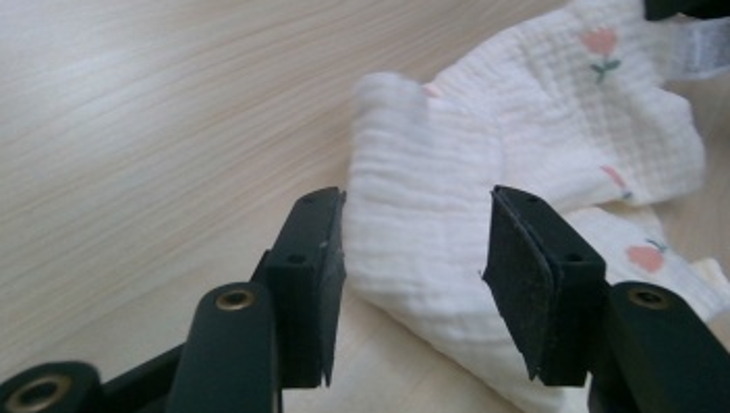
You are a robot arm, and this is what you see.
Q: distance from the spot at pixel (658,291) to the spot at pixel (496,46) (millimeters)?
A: About 198 mm
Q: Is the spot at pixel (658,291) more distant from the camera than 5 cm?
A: Yes
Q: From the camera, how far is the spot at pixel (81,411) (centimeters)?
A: About 5.3 cm
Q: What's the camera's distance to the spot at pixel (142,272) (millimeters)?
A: About 176 mm
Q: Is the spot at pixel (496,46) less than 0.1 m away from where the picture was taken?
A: No
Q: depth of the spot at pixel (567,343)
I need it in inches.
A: About 2.9 in
